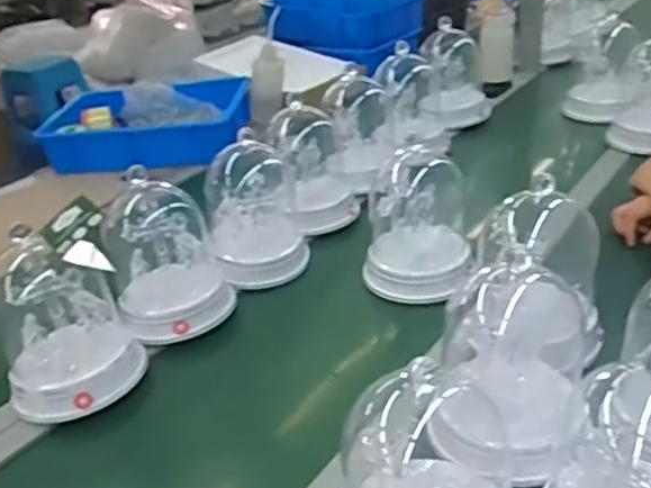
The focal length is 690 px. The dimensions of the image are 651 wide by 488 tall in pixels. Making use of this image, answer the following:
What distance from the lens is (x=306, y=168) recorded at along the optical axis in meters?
1.144

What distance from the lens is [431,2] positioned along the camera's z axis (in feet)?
6.422

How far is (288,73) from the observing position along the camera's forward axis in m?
1.586

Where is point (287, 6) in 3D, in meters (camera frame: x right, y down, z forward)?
(-0.097, -0.602, 1.779)

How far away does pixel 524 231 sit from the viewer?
72.3 centimetres

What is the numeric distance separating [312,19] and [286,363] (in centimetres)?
113.7

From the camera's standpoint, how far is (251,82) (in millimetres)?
1537

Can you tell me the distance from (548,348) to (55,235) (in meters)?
0.513

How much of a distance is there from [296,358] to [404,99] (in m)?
0.640

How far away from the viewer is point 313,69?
1.610 meters

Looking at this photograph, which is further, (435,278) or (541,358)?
(435,278)

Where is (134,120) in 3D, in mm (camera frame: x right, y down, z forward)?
(-425, -273, 1554)

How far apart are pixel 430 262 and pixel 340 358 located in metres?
0.178

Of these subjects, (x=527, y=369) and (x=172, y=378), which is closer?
(x=527, y=369)

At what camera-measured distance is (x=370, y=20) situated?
1.745 meters

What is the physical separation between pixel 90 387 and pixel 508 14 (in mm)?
1234

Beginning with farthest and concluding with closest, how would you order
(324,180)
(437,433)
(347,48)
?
(347,48), (324,180), (437,433)

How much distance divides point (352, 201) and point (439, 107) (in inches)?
14.29

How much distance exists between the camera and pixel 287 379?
85.4 centimetres

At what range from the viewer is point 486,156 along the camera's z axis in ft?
4.892

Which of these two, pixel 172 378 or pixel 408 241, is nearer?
pixel 172 378

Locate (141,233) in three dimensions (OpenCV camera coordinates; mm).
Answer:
(-237, -13, 891)

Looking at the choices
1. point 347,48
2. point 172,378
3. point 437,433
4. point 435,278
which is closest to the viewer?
point 437,433
